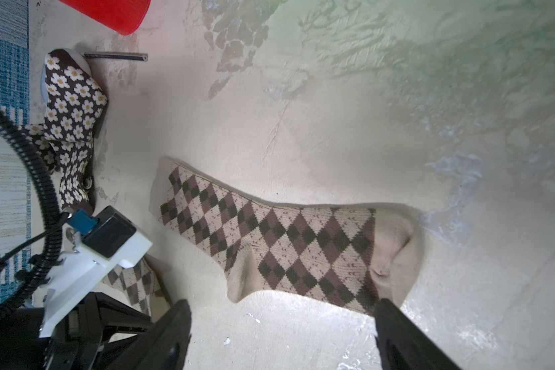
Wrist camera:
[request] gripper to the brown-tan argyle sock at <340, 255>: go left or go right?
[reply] For the brown-tan argyle sock at <340, 255>, it's right.
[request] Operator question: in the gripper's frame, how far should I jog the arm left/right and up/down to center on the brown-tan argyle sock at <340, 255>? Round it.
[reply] Move 5 centimetres right and 4 centimetres down.
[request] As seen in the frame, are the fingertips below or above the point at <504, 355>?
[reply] The fingertips appear above the point at <504, 355> in the frame.
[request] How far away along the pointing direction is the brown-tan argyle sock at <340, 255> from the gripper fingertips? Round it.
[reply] Around 8 centimetres forward.
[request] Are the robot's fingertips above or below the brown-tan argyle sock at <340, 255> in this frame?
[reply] The robot's fingertips appear below the brown-tan argyle sock at <340, 255> in the frame.
